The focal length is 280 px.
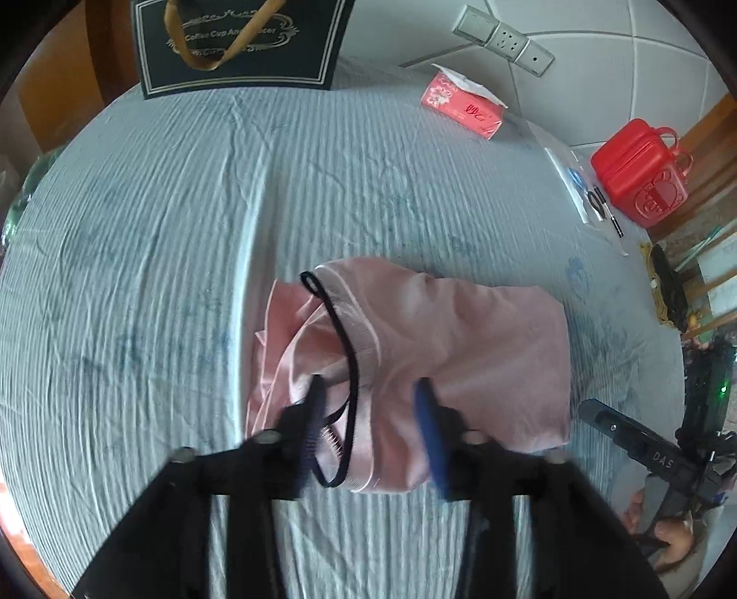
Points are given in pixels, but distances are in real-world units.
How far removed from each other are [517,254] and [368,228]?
174 mm

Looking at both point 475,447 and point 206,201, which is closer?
point 475,447

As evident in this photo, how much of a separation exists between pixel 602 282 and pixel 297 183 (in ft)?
1.50

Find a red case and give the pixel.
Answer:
[640,180]

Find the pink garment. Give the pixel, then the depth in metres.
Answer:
(460,346), 0.191 metres

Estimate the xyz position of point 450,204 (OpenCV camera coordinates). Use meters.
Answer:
(0.090, -0.109, 0.276)

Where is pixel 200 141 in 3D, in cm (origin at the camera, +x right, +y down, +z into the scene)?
(-17.6, -17.7, 22.3)

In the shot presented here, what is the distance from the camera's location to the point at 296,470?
0.235 feet

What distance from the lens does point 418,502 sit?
0.18 m

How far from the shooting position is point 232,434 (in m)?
0.16

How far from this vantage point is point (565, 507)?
44 mm

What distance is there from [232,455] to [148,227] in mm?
219

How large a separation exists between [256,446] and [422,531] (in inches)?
7.24

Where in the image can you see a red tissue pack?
(463, 108)

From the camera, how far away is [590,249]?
34.9cm

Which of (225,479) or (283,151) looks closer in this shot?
(225,479)

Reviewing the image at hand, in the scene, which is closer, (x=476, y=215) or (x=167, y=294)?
(x=167, y=294)

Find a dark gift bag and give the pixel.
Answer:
(240, 41)

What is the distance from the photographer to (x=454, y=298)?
7.92 inches

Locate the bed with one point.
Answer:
(137, 230)

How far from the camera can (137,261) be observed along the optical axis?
0.574 ft

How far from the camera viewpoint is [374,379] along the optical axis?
6.26 inches
